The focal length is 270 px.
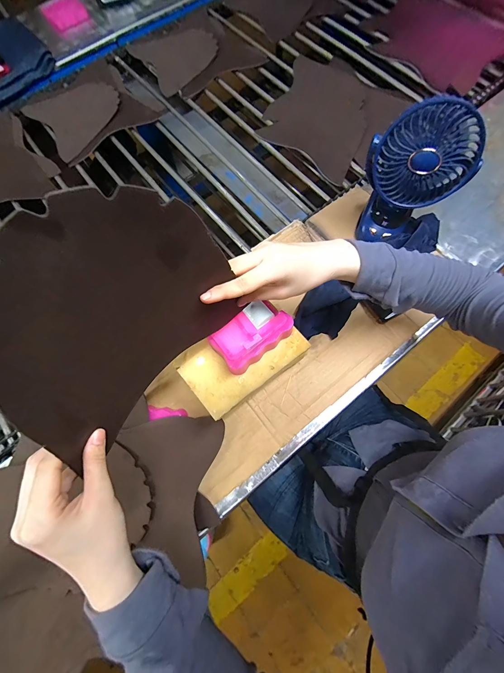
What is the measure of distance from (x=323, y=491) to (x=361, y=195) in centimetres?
57.4

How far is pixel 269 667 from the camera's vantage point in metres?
0.877

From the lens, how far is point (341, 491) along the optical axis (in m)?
0.414

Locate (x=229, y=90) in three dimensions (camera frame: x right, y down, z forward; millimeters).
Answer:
(-60, -656, 723)

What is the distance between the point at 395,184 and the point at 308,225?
0.173 m

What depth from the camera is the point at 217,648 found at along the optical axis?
0.275 metres

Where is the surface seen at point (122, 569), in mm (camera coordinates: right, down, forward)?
(-112, 201, 234)

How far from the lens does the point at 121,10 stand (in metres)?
0.827

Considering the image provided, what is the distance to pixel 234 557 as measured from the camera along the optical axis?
3.285 feet

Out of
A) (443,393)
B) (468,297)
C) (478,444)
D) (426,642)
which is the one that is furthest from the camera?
(443,393)

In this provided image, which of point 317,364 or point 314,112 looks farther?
point 314,112

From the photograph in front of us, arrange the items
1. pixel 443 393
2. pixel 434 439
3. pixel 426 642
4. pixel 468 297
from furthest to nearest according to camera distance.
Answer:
pixel 443 393, pixel 434 439, pixel 468 297, pixel 426 642

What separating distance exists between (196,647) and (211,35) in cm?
129.9

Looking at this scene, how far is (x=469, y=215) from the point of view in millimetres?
549

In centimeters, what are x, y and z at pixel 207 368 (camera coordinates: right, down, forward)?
(-6.3, 4.6, 38.6)

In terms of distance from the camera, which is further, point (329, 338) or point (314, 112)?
point (314, 112)

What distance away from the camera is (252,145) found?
26.34 inches

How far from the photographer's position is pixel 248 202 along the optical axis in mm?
695

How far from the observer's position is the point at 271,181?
65.1cm

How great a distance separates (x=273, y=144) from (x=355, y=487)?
0.747 meters

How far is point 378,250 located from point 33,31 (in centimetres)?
120.9

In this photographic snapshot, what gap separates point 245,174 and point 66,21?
29.95 inches
